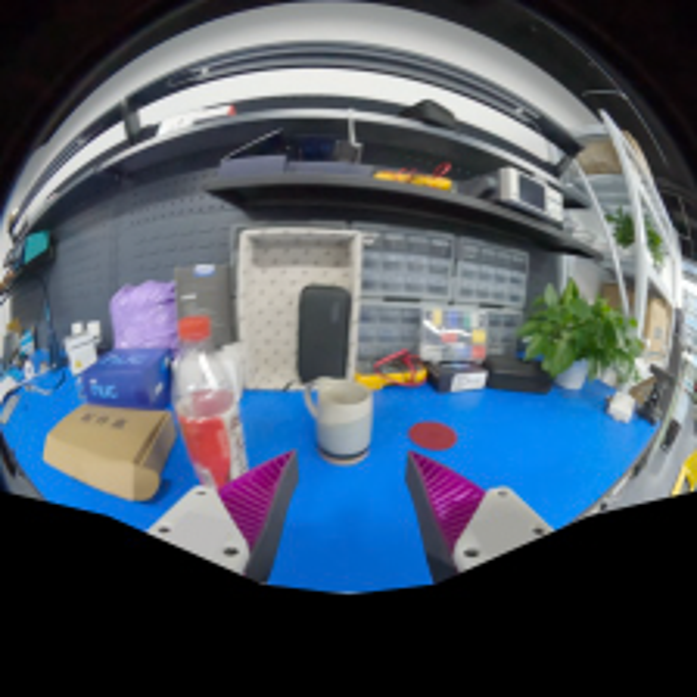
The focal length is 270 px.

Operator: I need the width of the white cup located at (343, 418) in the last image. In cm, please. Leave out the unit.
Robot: 7.8
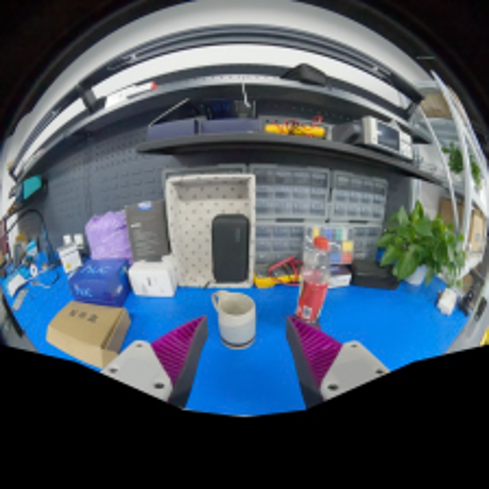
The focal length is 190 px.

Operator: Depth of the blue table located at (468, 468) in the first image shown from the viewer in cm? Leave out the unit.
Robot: 36.3
